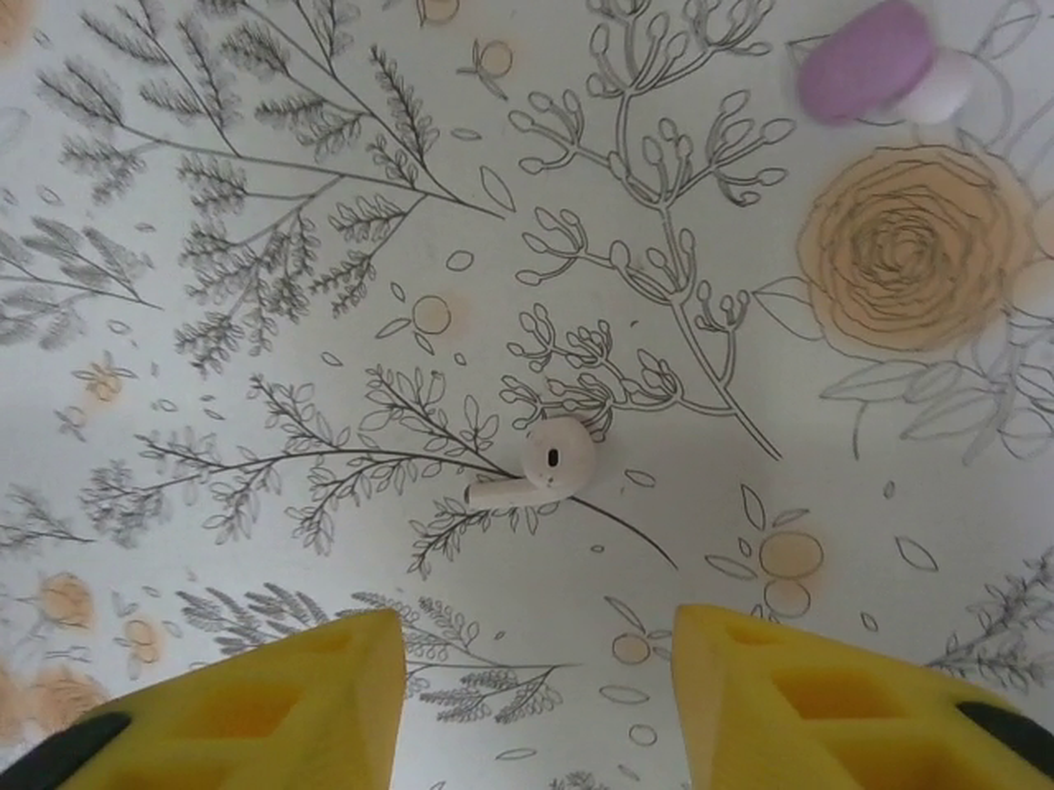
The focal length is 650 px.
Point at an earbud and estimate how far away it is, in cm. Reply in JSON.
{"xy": [557, 451], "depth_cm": 13.9}
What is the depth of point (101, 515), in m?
0.178
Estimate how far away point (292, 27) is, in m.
0.140
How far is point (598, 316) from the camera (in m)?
0.137
